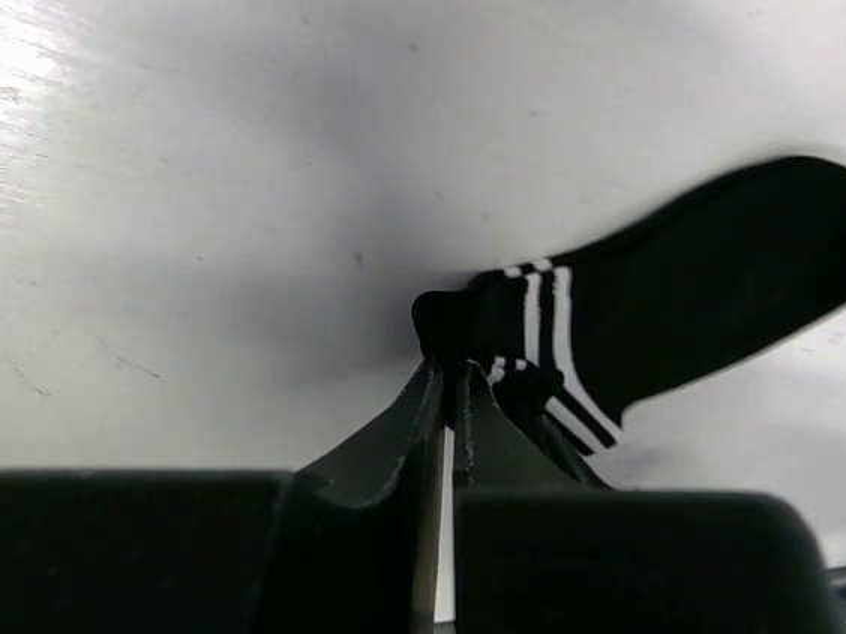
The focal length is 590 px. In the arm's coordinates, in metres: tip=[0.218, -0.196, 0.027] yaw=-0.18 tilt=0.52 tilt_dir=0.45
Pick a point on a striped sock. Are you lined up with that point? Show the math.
Striped sock: pixel (720, 278)
Going straight down, the gripper lands at: (425, 327)
Offset right in the image ~ 0.104 m
Offset up in the image ~ -0.004 m
Image right, in the arm's axes = (cos(yaw), sin(yaw)) = (cos(-0.18), sin(-0.18)) = (0.984, -0.179)
Image up, in the arm's axes = (-sin(yaw), cos(yaw)) = (0.179, 0.984)
Move = offset right * image right + offset up * image up = 0.104 * (0.984, -0.179) + (-0.004) * (0.179, 0.984) = (0.102, -0.023) m
Target = tip + move = (0.218, -0.196) + (0.102, -0.023) = (0.320, -0.219) m
Length of the move = sqrt(0.102**2 + (-0.023)**2) = 0.105 m
Lined up (within 0.02 m)? 0.105 >= 0.02, so no
